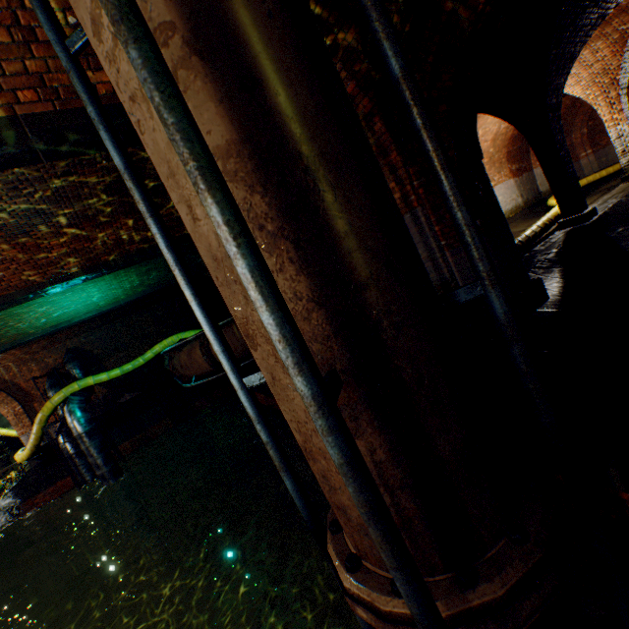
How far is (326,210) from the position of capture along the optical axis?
122 cm

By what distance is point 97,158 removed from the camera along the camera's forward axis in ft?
13.4

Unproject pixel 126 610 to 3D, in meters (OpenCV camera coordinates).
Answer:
(-6.29, 9.91, 10.52)

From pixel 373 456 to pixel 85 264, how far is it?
7.98 m

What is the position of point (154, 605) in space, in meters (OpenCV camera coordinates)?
(-5.25, 9.58, 10.34)

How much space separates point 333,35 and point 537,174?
59.3ft

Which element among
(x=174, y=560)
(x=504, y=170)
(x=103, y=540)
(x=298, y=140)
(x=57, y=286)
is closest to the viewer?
(x=298, y=140)

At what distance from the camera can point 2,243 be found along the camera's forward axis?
523 cm

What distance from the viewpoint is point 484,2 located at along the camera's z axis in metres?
3.58

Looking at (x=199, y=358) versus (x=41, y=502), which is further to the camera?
(x=41, y=502)

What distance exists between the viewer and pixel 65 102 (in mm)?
2961

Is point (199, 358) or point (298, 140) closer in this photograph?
point (298, 140)

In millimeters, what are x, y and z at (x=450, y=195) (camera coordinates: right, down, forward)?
(631, -554, 1459)

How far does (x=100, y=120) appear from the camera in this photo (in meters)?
1.78

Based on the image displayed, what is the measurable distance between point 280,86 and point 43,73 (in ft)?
9.53

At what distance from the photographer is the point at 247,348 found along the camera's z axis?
743 centimetres

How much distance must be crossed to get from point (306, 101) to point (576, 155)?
24764mm

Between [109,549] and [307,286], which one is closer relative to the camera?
[307,286]

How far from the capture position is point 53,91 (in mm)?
2834

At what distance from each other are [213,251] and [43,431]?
15145 mm

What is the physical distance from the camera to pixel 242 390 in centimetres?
195

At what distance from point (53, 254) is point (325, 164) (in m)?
7.18

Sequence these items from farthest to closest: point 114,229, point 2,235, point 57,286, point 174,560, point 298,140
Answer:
point 174,560 > point 57,286 > point 114,229 > point 2,235 > point 298,140
